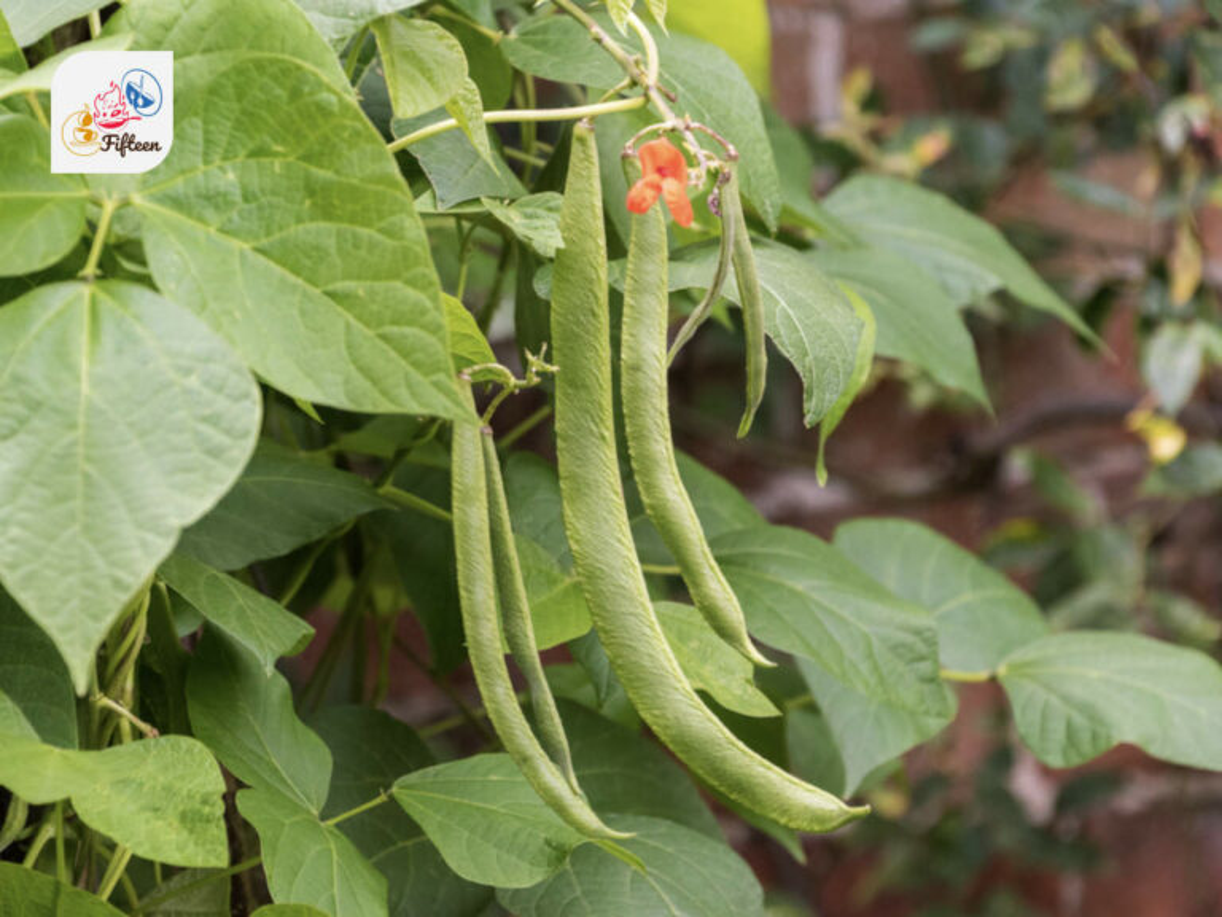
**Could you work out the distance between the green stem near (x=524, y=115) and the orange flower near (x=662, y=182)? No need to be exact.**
58 mm

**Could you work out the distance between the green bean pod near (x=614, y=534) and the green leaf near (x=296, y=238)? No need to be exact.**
125 mm

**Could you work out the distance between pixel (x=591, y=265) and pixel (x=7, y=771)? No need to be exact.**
215 mm

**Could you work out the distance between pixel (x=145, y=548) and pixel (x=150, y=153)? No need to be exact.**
126 mm

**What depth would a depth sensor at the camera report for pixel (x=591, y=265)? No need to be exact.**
548 mm

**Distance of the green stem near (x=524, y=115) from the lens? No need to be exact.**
564 mm

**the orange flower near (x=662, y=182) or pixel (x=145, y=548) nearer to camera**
pixel (x=145, y=548)

